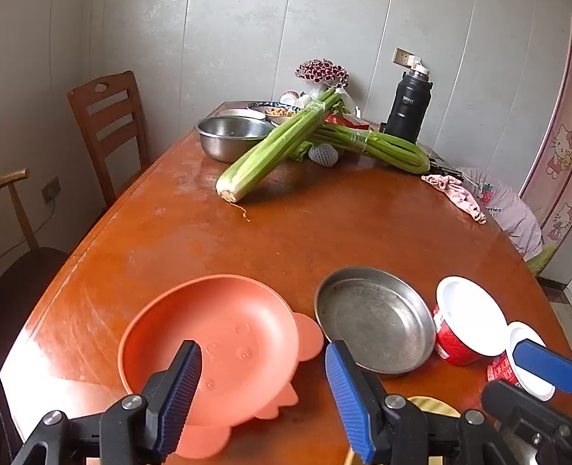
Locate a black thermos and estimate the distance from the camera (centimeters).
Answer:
[408,107], 68.7 centimeters

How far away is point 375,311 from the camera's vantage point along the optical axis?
295mm

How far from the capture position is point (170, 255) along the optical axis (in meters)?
0.312

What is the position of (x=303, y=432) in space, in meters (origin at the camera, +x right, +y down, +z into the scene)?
(0.017, 0.152, 0.179)

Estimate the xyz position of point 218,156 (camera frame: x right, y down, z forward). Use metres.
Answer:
(-0.125, -0.147, 0.520)

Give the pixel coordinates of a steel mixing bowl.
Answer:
(230,135)

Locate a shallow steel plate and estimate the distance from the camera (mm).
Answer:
[375,320], 285 mm

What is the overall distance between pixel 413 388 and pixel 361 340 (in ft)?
0.241

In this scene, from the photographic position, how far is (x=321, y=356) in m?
0.239

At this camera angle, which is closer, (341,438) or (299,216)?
(341,438)

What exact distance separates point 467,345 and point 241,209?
0.338 meters

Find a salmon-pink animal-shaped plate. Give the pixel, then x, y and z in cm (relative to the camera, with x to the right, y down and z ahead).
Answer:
[232,334], at (-4.7, 9.0, 23.9)

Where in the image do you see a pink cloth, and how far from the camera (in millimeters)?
[459,195], 608 millimeters

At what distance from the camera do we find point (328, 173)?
571mm

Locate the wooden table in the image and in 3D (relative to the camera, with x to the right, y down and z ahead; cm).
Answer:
(186, 246), at (-12.0, 1.5, 32.9)

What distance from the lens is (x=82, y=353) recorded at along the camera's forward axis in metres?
0.190

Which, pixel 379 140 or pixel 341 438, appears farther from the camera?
pixel 379 140

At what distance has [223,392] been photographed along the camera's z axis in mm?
193

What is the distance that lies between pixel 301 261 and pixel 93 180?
130.8 centimetres

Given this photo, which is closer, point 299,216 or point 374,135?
point 299,216

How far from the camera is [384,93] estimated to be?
42.09 inches

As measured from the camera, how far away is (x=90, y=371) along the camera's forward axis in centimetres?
18.0

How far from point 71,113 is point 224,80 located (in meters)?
0.681
